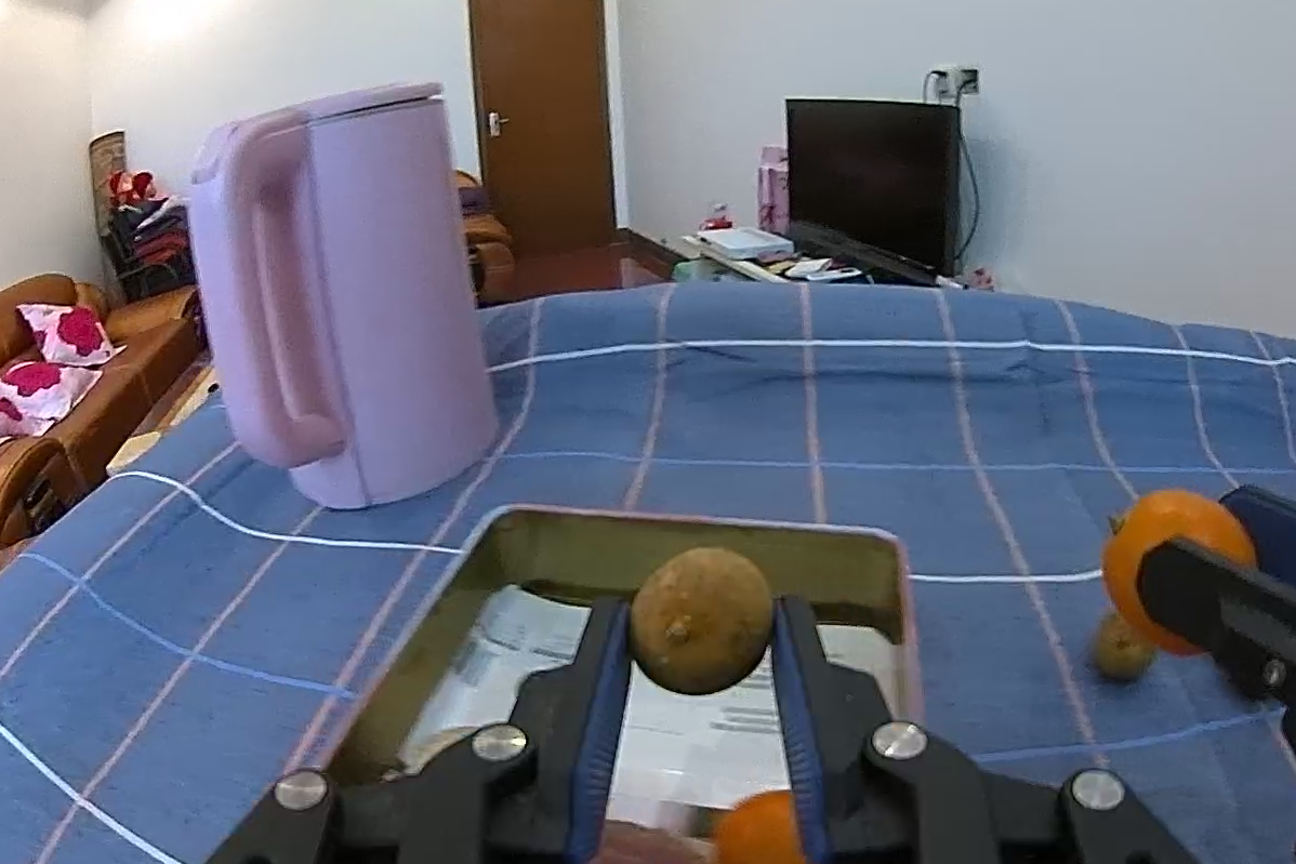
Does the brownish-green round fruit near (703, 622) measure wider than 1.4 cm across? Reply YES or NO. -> YES.
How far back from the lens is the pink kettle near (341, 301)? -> 27.6 cm.
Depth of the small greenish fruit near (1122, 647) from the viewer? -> 19.8 cm.
